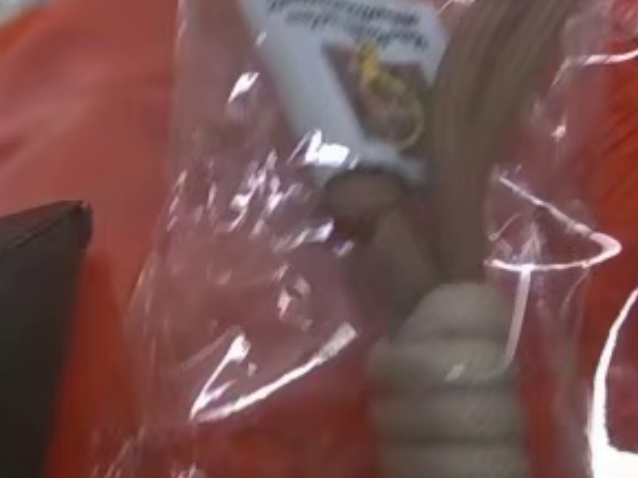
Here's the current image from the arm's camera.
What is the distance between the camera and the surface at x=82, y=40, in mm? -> Roughly 114 millimeters
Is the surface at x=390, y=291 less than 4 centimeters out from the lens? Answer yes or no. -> No
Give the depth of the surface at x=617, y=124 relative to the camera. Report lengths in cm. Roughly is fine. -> Roughly 11 centimeters
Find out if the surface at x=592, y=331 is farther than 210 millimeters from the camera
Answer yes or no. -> No
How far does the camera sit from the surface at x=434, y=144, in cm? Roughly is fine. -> Roughly 10 centimeters
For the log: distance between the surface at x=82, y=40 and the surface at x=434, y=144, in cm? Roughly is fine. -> Roughly 5 centimeters
